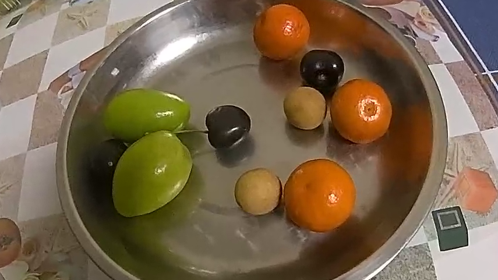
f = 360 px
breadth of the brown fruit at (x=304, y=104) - 2.5 cm
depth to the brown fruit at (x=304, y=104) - 20.0 cm
